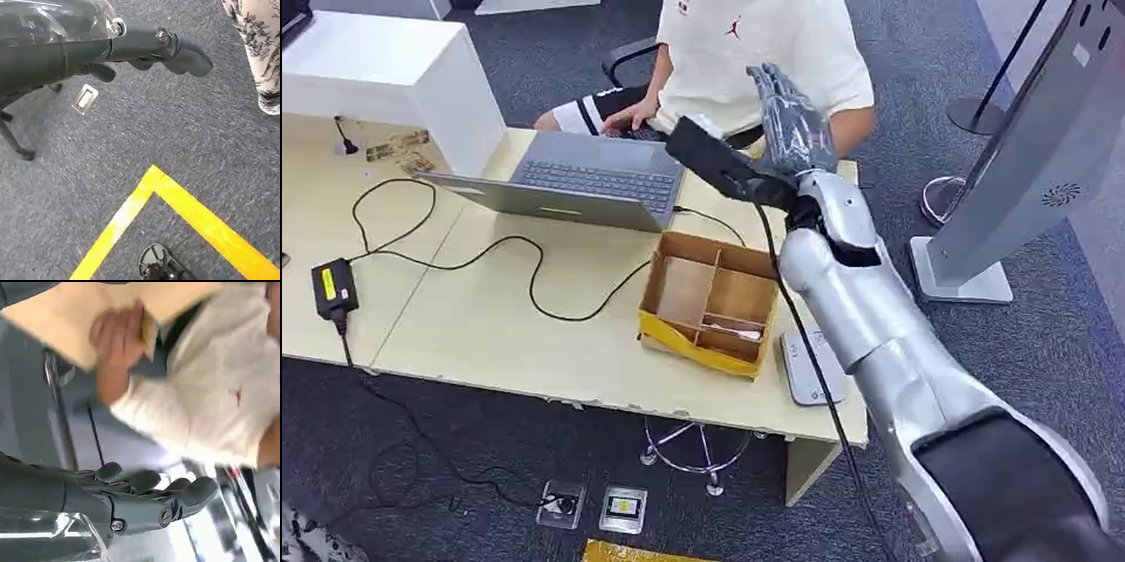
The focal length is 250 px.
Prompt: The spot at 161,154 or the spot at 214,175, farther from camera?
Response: The spot at 161,154.

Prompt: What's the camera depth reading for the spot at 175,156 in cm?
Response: 53.0 cm.

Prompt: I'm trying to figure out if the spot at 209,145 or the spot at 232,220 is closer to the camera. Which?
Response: The spot at 232,220.

